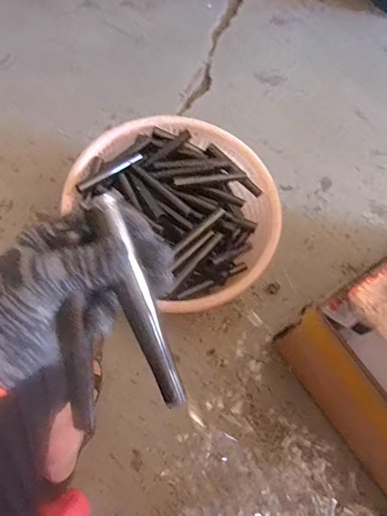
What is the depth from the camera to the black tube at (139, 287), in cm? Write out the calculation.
Edge pixels: (97, 195), (176, 406)
Actual size across the view ≈ 14.6 cm
Size in pixels = √((176 - 97)² + (406 - 195)²) = 225 px
Focal length ≈ 430 px
Distance = focal length × actual size / size in pixels = 430 × 14.6 / 225 = 27.9 cm
